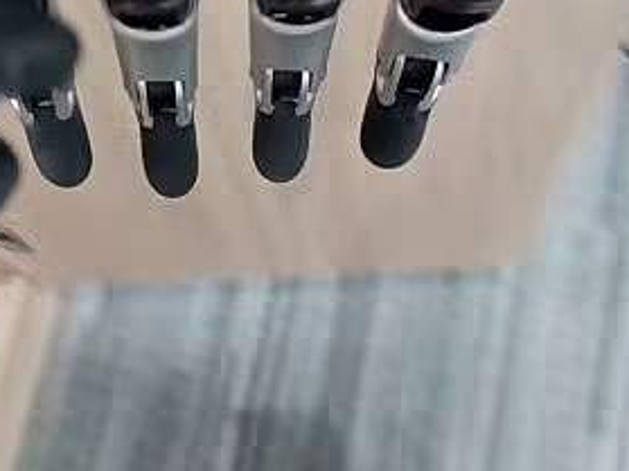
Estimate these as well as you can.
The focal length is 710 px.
How far away from the viewer does the spot at (x=420, y=307) sit? Roughly is fine.
=> Looks like 62 cm.
If you stretched a string from the spot at (x=50, y=336) straight to the spot at (x=420, y=307), how long would it be? Roughly is fine.
=> It comes to 32 cm.
distance camera the spot at (x=120, y=345)
Roughly is fine.
=> Estimated at 60 cm.
Who's farther from the camera here, the spot at (x=483, y=267) or the spot at (x=571, y=68)?
=> My answer is the spot at (x=483, y=267).
what is distance of the spot at (x=343, y=393) to the camera
Roughly is fine.
=> It's roughly 59 cm from the lens.
